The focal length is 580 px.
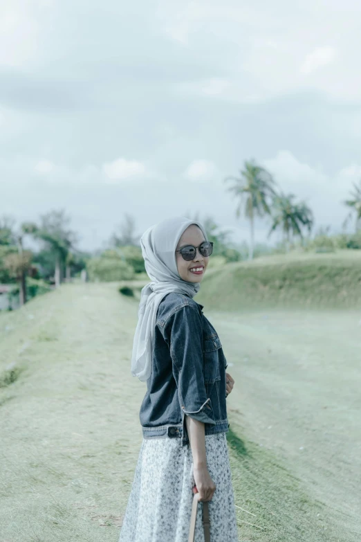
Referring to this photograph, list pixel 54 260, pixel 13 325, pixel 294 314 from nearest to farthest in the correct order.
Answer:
1. pixel 13 325
2. pixel 294 314
3. pixel 54 260

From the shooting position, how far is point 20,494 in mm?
4020

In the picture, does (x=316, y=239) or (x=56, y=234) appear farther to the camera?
(x=56, y=234)

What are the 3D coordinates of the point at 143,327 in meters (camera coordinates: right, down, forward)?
(-0.16, 0.25, 2.54)

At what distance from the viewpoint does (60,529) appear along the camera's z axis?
11.5 feet

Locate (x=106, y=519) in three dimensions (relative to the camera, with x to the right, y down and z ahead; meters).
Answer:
(-0.47, 1.57, 3.70)

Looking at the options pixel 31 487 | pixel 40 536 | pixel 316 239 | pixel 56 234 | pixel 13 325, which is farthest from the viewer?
pixel 56 234

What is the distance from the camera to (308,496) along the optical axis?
478 centimetres

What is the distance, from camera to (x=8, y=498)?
12.9 ft

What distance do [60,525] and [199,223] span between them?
217cm

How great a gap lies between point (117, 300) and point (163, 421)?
1593cm

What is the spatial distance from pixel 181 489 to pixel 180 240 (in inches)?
40.4

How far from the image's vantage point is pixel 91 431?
17.7ft

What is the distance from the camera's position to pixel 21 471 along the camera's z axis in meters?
4.46

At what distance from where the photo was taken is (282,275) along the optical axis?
29.4 meters

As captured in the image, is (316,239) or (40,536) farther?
(316,239)

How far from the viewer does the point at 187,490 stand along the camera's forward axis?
7.68 feet

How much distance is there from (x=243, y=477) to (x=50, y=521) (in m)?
1.62

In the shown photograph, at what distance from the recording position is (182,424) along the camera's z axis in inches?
93.3

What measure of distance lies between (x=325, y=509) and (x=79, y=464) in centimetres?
197

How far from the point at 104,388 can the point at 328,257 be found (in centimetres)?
2507

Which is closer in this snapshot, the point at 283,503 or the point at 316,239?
the point at 283,503

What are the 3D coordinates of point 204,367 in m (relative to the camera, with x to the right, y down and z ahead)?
(0.10, 0.40, 2.42)
